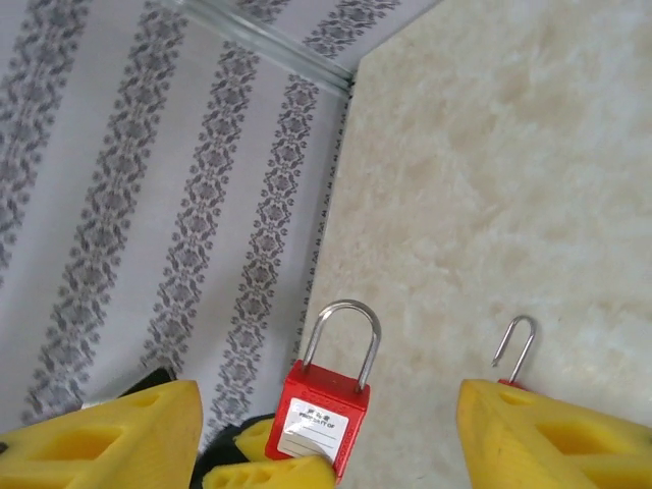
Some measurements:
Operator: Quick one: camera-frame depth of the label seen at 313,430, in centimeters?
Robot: 18.0 cm
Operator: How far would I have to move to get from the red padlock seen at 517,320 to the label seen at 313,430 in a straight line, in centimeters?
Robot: 25.9 cm
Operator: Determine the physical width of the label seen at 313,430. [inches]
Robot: 1.1 in
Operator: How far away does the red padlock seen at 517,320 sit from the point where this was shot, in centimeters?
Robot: 36.4 cm
